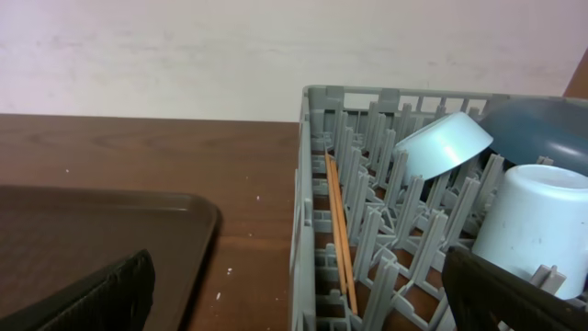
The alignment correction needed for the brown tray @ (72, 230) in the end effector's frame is 0.25 m to the left and 0.13 m down.
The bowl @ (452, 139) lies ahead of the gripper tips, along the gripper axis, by 0.24 m.
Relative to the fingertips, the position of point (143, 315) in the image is lower.
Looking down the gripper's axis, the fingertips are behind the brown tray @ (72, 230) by 0.20 m.
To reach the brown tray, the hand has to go left.
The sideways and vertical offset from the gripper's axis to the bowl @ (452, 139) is 0.18 m to the right and 0.04 m down.
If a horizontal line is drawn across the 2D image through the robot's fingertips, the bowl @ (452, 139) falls above it.
